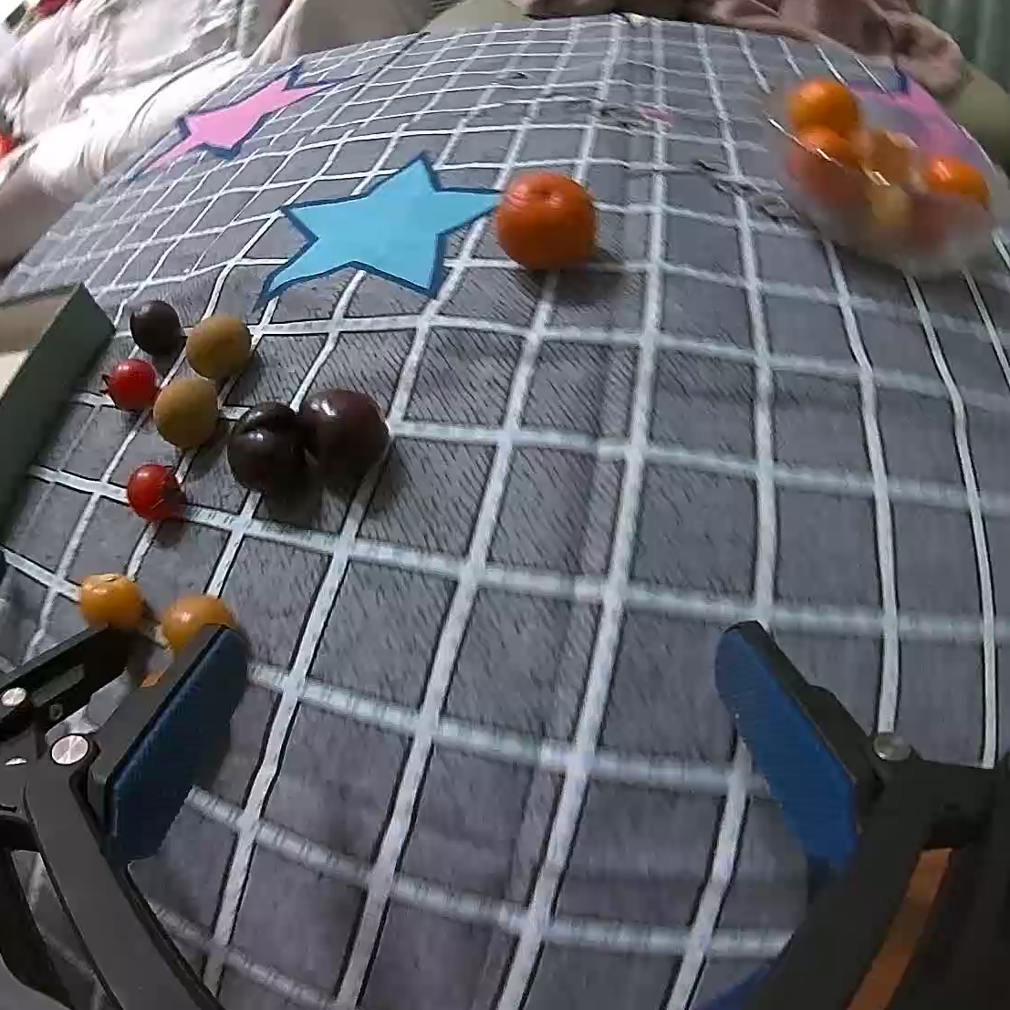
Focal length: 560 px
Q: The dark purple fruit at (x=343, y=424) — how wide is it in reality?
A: 2.4 centimeters
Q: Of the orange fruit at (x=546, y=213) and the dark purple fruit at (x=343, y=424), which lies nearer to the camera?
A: The dark purple fruit
